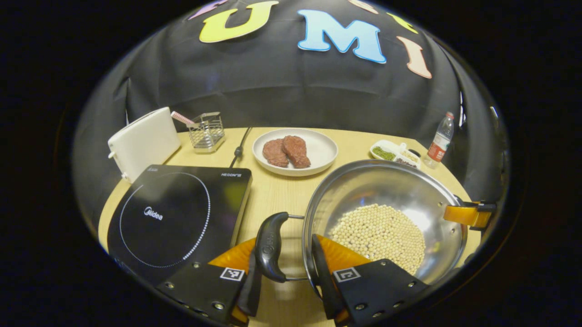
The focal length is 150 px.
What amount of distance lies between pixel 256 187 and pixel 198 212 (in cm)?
14.3

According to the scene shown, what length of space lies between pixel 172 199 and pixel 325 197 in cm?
23.7

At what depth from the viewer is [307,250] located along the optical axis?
0.345 ft

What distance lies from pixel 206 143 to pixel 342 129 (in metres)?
0.536

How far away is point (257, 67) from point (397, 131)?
2.355 feet

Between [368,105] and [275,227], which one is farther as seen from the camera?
[368,105]

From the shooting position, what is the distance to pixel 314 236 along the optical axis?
0.409 ft

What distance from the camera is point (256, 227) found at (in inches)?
8.36

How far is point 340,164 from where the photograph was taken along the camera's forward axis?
13.93 inches

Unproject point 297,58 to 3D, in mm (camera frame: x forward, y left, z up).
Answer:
(401, -25, 457)

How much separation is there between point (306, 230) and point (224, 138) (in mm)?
444

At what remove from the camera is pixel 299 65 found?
0.420 m

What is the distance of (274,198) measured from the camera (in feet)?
0.878

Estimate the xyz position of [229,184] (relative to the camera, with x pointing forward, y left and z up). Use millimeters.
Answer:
(217, 97, -33)

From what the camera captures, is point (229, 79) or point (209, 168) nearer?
point (209, 168)

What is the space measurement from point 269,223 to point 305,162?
218 millimetres

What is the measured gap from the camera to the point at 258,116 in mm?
557

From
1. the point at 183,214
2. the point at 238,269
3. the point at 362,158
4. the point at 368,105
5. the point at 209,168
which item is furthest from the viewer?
the point at 368,105

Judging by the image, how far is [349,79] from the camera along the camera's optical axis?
0.444 m

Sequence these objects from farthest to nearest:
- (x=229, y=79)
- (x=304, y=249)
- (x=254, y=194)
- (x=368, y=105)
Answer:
(x=368, y=105) → (x=229, y=79) → (x=254, y=194) → (x=304, y=249)

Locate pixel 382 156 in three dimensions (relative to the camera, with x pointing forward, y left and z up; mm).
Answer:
(363, -267, 32)

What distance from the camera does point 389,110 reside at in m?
0.503
